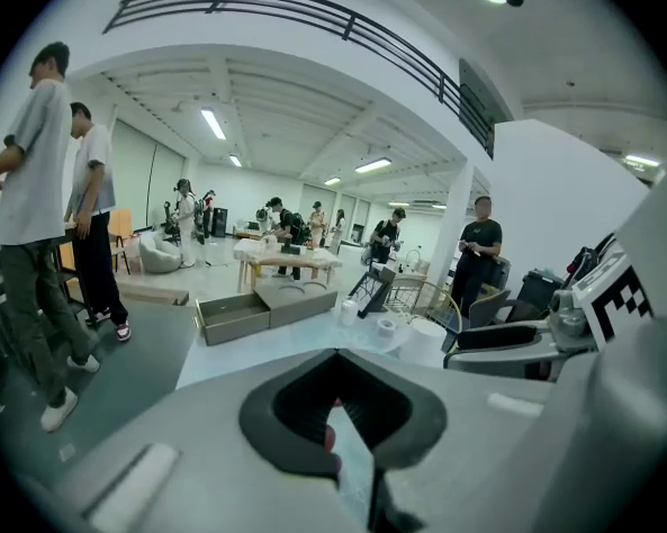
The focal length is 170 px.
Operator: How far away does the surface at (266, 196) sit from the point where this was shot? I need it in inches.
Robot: 187.8 inches
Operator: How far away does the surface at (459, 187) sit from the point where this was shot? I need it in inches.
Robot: 77.3 inches
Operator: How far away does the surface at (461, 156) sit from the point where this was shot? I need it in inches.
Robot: 71.5 inches
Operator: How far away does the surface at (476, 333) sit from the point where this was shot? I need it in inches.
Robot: 6.3 inches
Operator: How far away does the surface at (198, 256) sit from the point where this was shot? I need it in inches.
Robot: 104.9 inches
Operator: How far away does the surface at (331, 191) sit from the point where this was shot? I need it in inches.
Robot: 200.6 inches
